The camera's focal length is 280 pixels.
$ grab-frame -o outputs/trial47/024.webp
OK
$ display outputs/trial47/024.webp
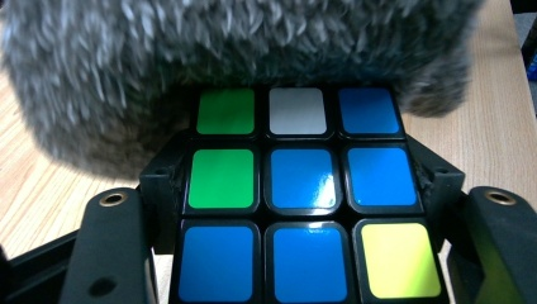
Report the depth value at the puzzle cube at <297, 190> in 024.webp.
about 7.5 cm
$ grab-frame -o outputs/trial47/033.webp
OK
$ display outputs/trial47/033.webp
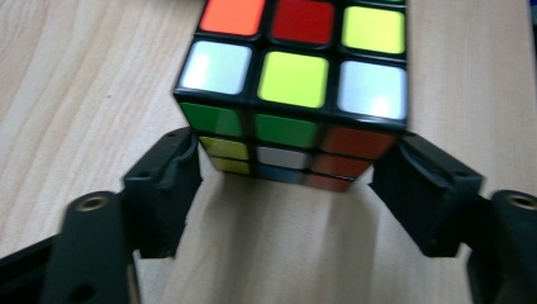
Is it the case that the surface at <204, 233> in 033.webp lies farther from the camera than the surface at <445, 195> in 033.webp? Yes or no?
yes
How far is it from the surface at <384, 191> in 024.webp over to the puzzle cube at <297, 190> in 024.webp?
about 2.3 cm
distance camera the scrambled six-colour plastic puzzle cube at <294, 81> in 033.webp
about 6.6 cm
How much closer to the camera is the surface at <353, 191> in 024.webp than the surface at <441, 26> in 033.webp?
7.3 cm
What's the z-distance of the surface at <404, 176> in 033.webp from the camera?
about 7.9 cm
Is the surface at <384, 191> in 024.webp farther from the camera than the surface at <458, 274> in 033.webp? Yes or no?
no
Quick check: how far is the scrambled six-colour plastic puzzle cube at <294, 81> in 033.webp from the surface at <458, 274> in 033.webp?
about 9.6 cm
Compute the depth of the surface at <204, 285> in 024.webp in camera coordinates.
about 6.5 cm
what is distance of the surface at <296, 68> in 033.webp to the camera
about 6.7 cm
